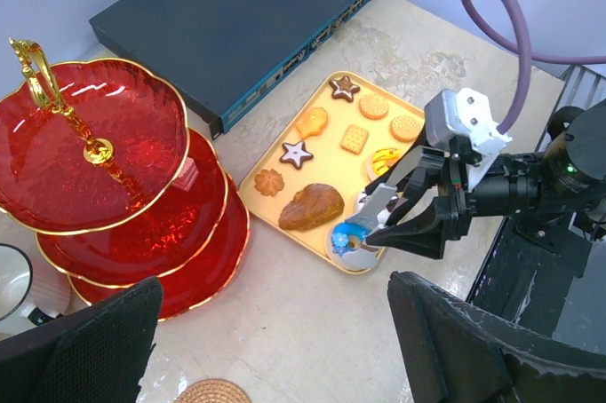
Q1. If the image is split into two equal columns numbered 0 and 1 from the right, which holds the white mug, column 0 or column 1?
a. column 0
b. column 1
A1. b.

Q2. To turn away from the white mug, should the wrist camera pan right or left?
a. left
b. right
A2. b.

